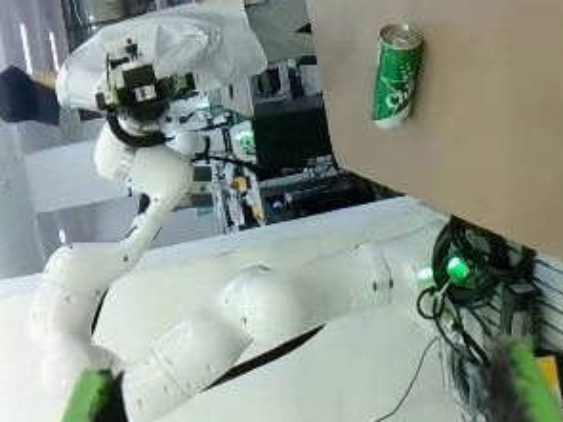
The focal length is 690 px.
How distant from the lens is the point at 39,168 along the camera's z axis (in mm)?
4105

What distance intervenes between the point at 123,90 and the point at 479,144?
61.2cm

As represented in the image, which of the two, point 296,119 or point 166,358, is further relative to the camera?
point 296,119

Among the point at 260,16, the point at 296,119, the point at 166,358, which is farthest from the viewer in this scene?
the point at 296,119

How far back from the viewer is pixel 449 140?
79.7 centimetres

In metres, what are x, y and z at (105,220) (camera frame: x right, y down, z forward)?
(-1.160, 0.068, 4.485)

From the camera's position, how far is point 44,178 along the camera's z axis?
4.115 metres

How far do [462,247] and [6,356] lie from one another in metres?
1.309

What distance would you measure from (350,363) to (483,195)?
1.207 metres

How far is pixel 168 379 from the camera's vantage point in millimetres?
1033

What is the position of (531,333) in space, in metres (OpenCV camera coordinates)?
(0.357, 0.178, 0.942)

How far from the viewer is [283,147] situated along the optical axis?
2.646 metres

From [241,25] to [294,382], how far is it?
1.016 m

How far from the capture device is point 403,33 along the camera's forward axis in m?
0.830

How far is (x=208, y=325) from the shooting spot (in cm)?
104.9

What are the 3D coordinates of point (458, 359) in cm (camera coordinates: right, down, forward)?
(31.3, 26.7, 119.0)

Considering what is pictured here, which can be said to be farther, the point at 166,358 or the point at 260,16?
the point at 260,16

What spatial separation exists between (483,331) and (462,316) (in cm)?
7.0

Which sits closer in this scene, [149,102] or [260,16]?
[149,102]

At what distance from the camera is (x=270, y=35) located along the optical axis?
1.991m

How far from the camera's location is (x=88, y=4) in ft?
16.813

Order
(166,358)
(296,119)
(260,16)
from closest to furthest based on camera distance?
1. (166,358)
2. (260,16)
3. (296,119)

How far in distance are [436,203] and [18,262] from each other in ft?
12.632
